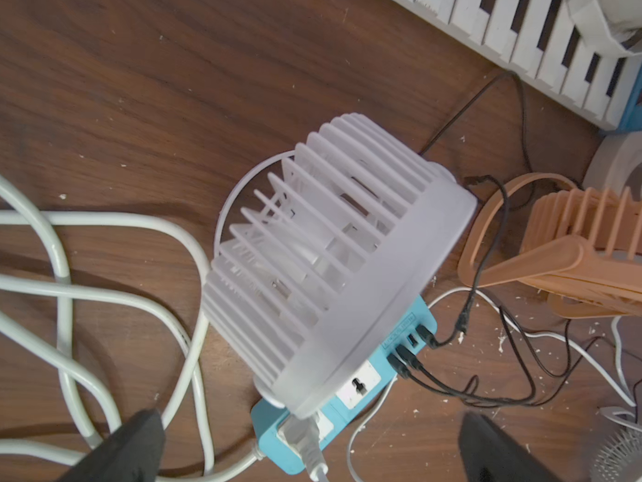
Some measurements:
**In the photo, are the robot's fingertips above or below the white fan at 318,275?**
below

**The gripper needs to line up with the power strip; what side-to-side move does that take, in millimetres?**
52 millimetres to the right

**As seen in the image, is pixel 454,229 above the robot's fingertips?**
yes

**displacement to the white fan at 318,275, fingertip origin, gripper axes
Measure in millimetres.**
4 millimetres to the right, 19 millimetres up, 38 millimetres forward

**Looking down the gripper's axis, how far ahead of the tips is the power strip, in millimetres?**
106 millimetres

